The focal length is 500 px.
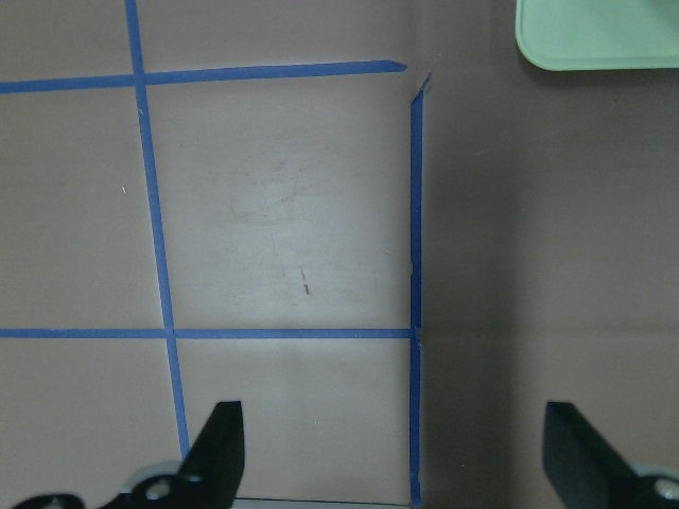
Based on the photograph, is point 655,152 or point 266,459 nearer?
point 655,152

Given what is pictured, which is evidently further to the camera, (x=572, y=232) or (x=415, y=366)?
(x=415, y=366)

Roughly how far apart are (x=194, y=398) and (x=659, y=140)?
493 mm

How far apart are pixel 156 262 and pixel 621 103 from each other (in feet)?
1.43

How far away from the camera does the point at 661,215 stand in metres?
0.43

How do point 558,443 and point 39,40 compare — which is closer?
point 558,443

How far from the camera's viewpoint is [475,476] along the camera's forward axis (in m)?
0.50

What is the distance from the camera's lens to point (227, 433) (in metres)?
0.12

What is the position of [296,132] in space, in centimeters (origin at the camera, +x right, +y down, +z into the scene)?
(-4.5, -10.7, 43.5)

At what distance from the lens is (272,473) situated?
1.712ft

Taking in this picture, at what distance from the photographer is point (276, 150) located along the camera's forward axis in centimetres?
44.0

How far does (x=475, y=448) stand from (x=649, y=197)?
0.28 meters

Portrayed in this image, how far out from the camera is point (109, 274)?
0.48 m

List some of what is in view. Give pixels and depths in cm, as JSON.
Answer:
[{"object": "tray", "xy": [594, 32], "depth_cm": 39.8}]

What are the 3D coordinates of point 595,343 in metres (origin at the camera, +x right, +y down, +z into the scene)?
(0.230, 0.083, 0.461)

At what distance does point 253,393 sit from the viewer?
50.1 centimetres

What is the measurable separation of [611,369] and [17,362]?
0.59 m

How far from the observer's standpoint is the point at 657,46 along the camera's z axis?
1.299ft
